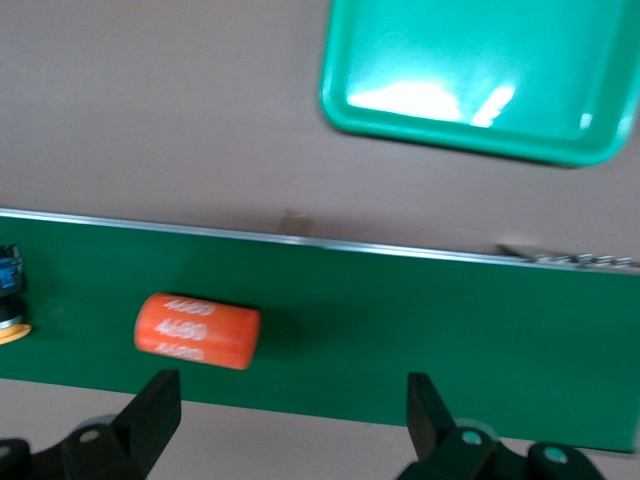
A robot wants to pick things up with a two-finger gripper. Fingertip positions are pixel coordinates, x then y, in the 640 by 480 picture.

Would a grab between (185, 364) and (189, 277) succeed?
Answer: Yes

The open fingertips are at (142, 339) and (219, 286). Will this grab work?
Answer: No

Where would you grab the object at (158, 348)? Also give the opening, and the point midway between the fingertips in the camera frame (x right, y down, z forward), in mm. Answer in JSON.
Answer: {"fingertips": [[206, 372], [211, 276]], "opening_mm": 82, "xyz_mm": [-90, 67, 307]}

